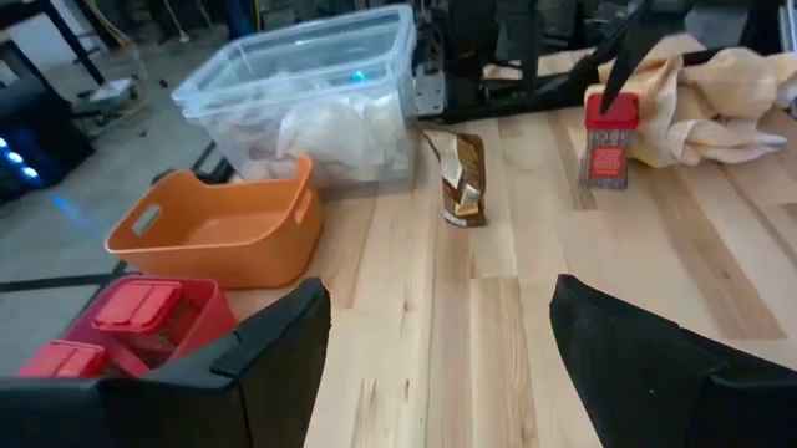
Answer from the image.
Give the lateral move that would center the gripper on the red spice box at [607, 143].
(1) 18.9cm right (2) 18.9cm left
(1)
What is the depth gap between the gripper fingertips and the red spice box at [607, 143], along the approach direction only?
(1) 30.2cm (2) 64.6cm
(1)
